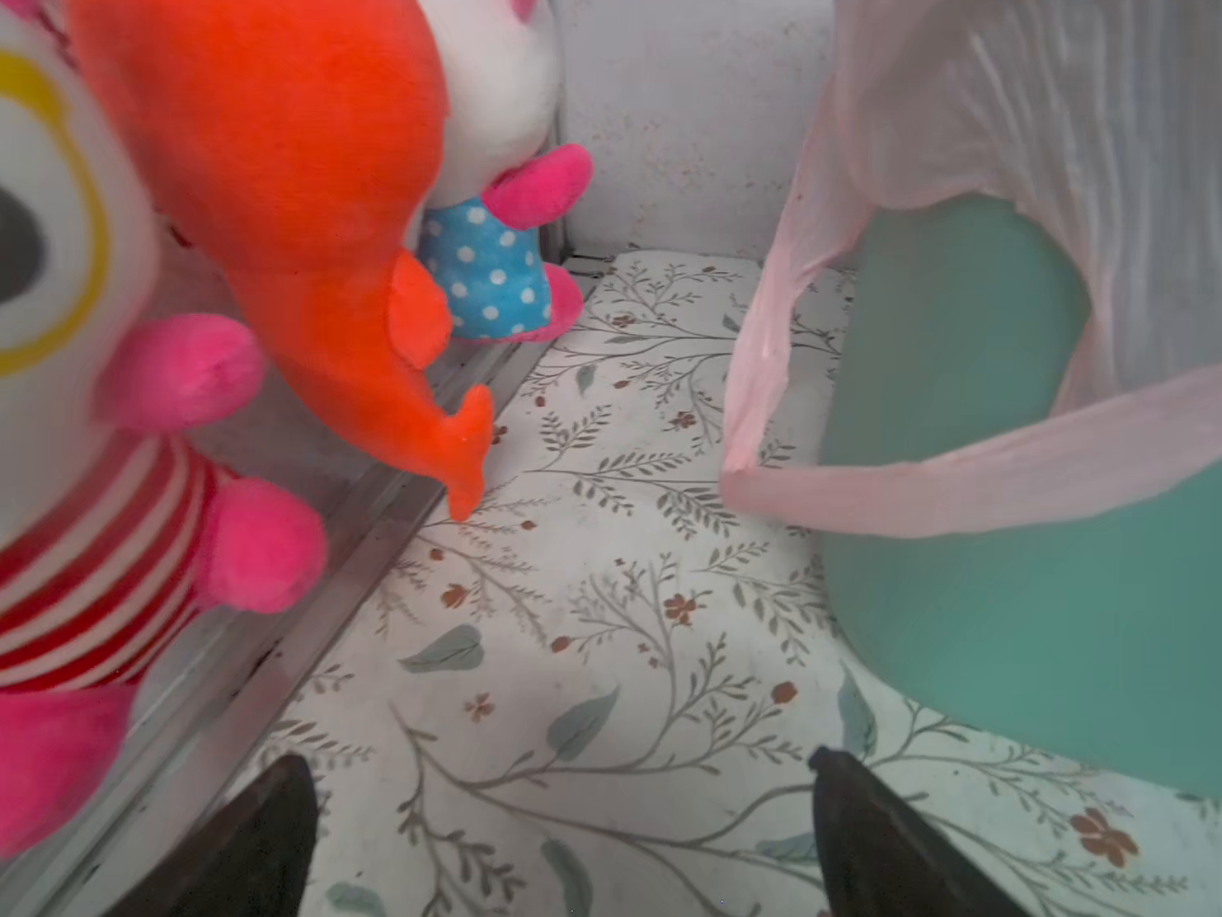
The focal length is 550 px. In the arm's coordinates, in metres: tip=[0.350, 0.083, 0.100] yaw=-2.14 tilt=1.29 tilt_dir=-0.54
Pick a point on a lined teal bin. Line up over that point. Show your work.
Lined teal bin: pixel (1181, 639)
Spot straight below the gripper: (612, 910)
Offset right in the image: about 0.142 m
Offset up in the image: about 0.035 m
Image right, in the arm's axes = (cos(yaw), sin(yaw)) = (cos(-2.14), sin(-2.14)) = (-0.539, -0.842)
Image up, in the arm's axes = (-sin(yaw), cos(yaw)) = (0.842, -0.539)
Move = offset right * image right + offset up * image up = 0.142 * (-0.539, -0.842) + 0.035 * (0.842, -0.539) = (-0.047, -0.138) m
Target = tip + move = (0.350, 0.083) + (-0.047, -0.138) = (0.303, -0.055) m
Distance to move = sqrt((-0.047)^2 + (-0.138)^2) = 0.146 m
Lined up before the move (within 0.02 m)? 0.146 >= 0.02, so no
